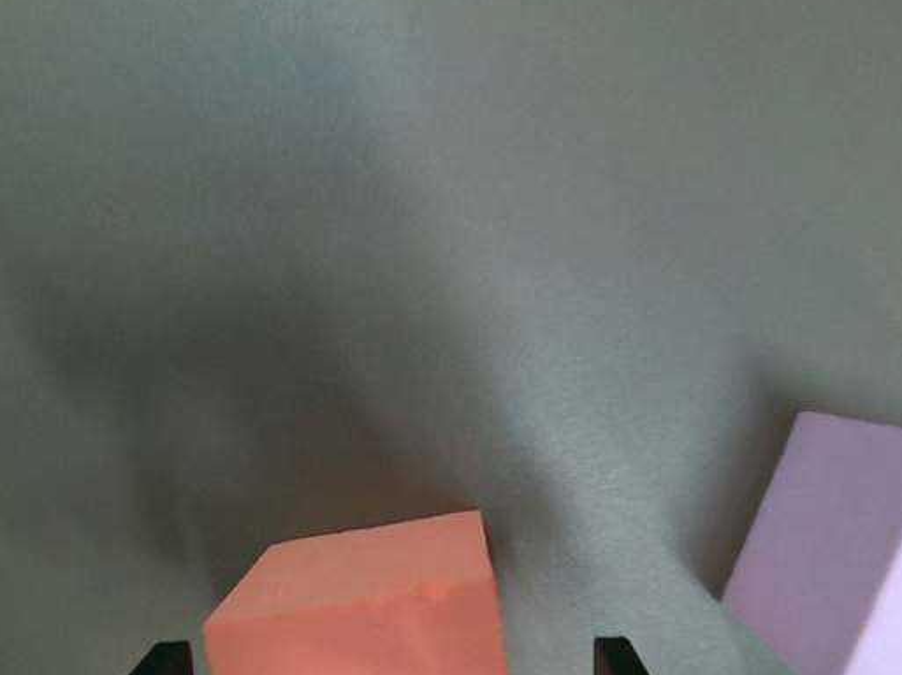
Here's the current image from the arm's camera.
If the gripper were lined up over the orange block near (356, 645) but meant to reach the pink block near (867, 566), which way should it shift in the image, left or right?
right
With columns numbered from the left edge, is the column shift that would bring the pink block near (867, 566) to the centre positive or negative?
negative
